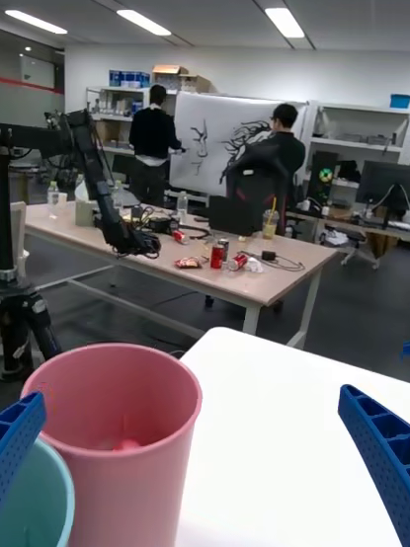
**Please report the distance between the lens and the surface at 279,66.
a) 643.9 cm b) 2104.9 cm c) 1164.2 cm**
a

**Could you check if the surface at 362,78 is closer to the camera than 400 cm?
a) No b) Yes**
a

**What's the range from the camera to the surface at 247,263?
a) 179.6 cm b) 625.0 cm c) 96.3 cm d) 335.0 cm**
a

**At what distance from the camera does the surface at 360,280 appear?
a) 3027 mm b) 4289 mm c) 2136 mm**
b

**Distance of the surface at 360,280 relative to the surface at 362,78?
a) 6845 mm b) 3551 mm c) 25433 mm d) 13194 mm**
b

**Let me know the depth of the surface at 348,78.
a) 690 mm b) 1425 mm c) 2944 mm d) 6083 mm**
d

